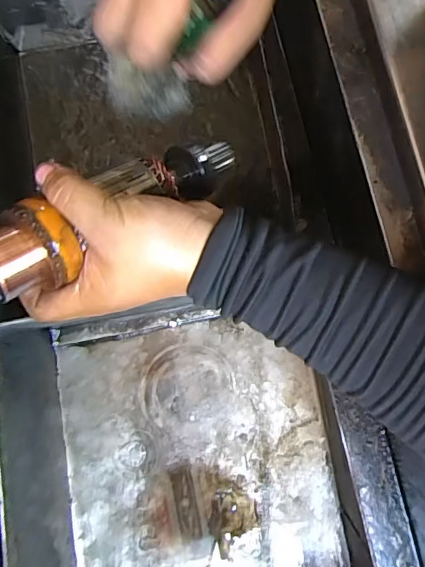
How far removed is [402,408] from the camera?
22.7 centimetres

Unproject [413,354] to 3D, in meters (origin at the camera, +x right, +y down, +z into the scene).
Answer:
(0.102, 0.034, 0.222)

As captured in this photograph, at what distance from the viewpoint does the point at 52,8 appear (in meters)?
0.486

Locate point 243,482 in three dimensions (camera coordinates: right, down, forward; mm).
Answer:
(38, 196, 480)

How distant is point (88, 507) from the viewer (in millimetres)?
495

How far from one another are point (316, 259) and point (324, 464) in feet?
1.011

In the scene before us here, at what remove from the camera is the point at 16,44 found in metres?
0.532

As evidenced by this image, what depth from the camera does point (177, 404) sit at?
0.492 m

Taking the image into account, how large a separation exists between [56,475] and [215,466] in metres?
0.150

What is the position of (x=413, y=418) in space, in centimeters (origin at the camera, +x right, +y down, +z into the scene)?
(10.3, 6.6, 22.6)

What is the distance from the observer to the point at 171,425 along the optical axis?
49.2cm

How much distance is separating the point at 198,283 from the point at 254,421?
28.0 centimetres

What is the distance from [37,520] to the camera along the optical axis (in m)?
0.433

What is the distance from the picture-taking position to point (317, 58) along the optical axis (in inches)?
15.42

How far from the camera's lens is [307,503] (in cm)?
47.2
